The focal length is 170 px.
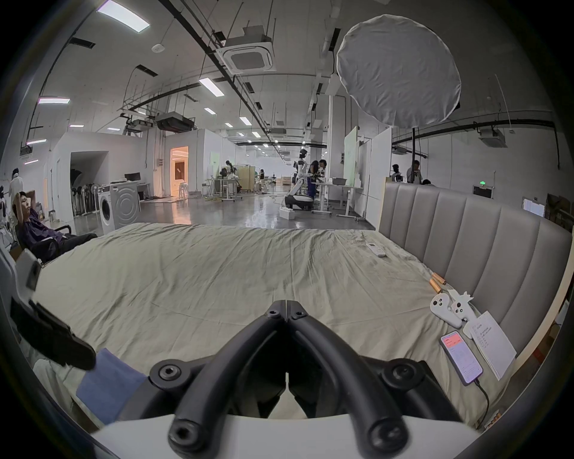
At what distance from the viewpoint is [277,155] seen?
7.004 m

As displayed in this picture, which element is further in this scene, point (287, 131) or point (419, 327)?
point (287, 131)

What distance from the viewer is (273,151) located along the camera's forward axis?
695.6 cm

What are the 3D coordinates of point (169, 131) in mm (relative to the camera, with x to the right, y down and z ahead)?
(-5431, -4550, 5757)

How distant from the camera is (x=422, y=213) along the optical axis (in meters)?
0.627

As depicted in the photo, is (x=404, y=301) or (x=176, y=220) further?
(x=176, y=220)

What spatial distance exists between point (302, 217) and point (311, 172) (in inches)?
53.93

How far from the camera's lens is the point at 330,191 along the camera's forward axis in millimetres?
5495

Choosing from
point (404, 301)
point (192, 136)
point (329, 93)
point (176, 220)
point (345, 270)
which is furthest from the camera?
point (192, 136)

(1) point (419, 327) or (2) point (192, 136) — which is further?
(2) point (192, 136)

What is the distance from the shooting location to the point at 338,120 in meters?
5.082

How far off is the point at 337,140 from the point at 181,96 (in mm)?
6621

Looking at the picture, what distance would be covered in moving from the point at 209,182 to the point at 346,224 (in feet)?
18.843

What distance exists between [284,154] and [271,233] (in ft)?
22.592

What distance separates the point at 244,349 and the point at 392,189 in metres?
1.096

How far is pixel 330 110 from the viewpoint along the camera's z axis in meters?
5.095

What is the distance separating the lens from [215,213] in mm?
3843

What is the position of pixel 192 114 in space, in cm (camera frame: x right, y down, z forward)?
(-416.4, -511.9, 559.2)

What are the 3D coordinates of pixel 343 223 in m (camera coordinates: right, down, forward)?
(1.109, -0.135, 3.260)

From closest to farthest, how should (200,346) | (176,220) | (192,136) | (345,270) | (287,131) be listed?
1. (200,346)
2. (345,270)
3. (176,220)
4. (192,136)
5. (287,131)

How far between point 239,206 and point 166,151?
17.296 feet

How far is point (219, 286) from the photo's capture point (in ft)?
1.542

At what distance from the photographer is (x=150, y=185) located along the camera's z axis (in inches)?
224.52
